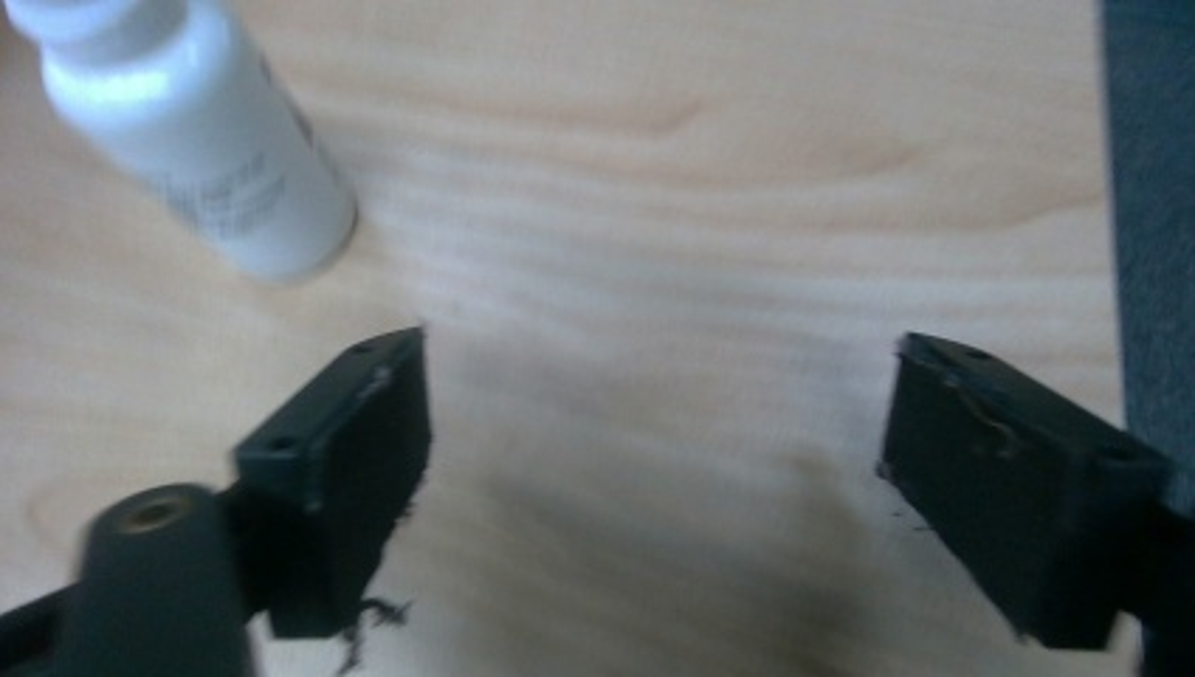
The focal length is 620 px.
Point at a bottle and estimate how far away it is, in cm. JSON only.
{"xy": [198, 133], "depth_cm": 9.8}
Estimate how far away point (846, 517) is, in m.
0.110
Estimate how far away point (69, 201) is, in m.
0.148
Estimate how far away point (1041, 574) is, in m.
0.066
